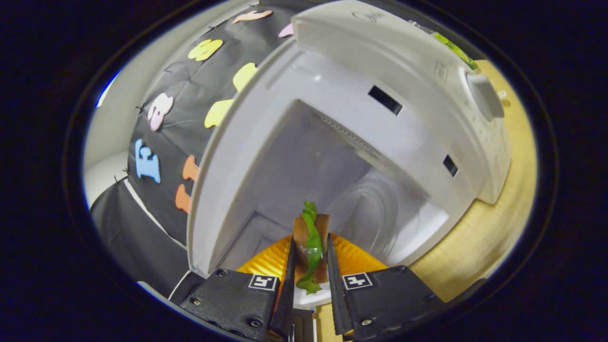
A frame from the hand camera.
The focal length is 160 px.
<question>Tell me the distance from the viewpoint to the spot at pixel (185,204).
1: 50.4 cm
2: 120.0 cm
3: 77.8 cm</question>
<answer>1</answer>
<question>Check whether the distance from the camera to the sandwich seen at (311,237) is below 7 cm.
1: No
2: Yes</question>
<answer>1</answer>
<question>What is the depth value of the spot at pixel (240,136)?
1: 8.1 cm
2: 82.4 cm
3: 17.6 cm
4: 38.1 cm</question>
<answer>1</answer>
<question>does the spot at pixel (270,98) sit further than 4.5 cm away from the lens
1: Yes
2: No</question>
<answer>1</answer>
